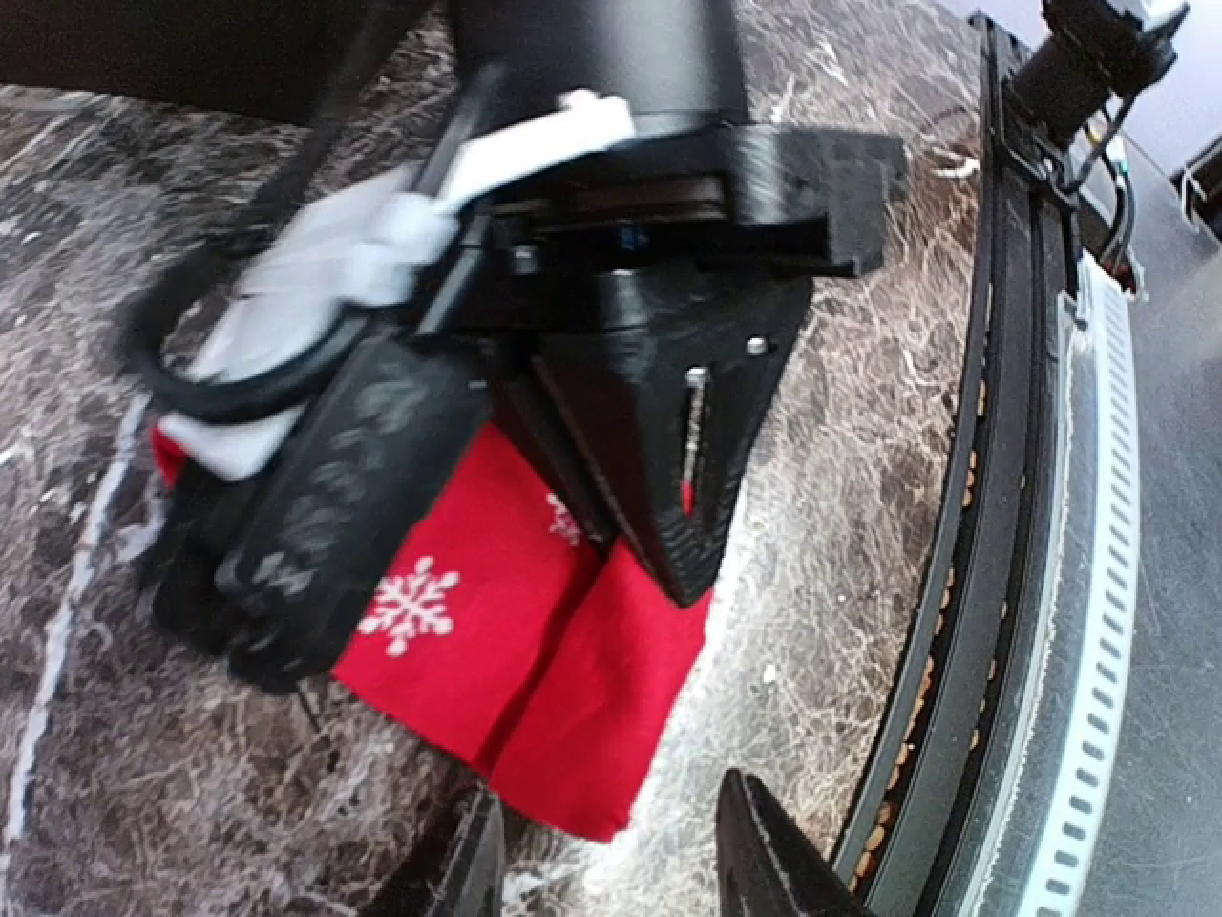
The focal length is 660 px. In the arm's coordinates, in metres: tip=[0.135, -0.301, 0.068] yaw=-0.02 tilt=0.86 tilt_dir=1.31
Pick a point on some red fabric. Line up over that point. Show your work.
Red fabric: at (531, 658)
Going straight down, the gripper lands at: (558, 785)
Error right in the picture ≈ -0.003 m
Error up in the picture ≈ 0.029 m
Picture right, in the arm's axes = (cos(yaw), sin(yaw)) = (cos(-0.02), sin(-0.02)) = (1.000, -0.020)
Picture up, in the arm's axes = (-sin(yaw), cos(yaw)) = (0.020, 1.000)
Move = error right × picture right + error up × picture up = -0.003 × (1.000, -0.020) + 0.029 × (0.020, 1.000) = (-0.002, 0.029) m
Goal = tip + move = (0.135, -0.301) + (-0.002, 0.029) = (0.133, -0.272) m
Length of the move = √((-0.002)² + 0.029²) = 0.029 m
Lined up before moving (within 0.02 m)? 0.029 ≥ 0.02, so no
